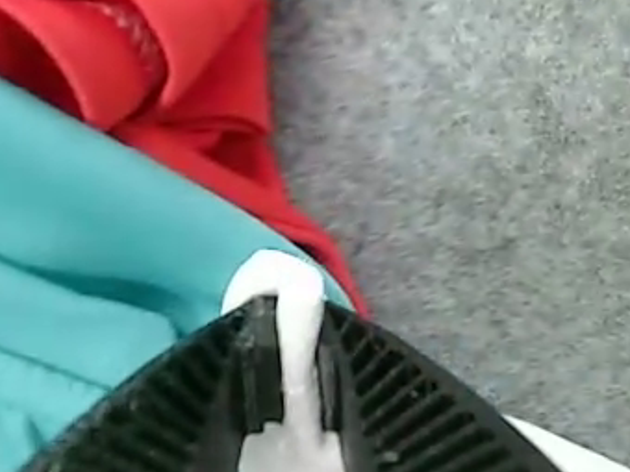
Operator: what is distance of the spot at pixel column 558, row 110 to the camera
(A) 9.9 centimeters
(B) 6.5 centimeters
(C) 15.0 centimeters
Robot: (C) 15.0 centimeters
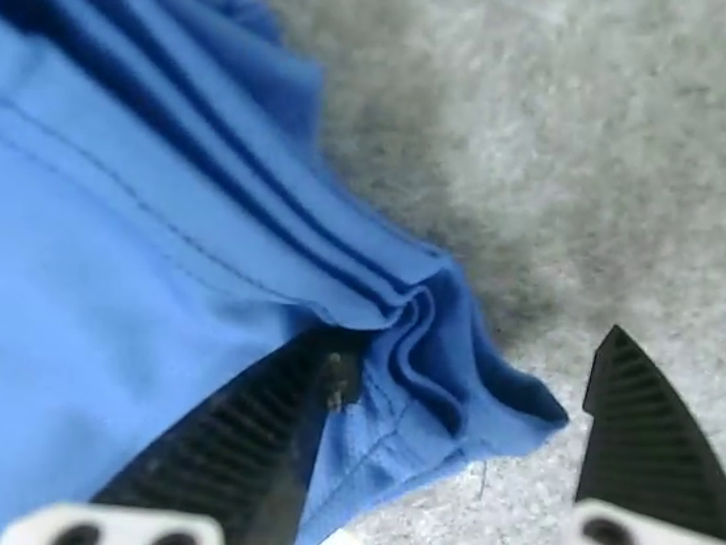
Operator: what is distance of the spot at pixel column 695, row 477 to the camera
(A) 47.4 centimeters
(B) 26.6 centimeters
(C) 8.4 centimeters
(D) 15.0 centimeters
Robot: (C) 8.4 centimeters
